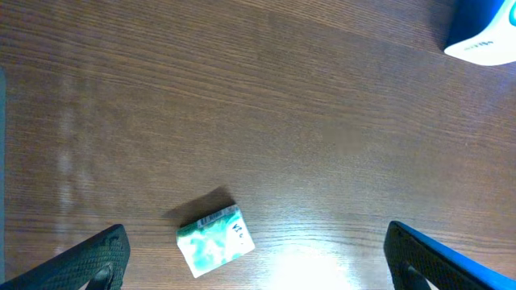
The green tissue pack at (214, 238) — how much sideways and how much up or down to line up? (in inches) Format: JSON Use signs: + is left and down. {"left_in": 1.9, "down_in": 5.6}
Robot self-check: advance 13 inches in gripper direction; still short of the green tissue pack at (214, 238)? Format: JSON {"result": false}
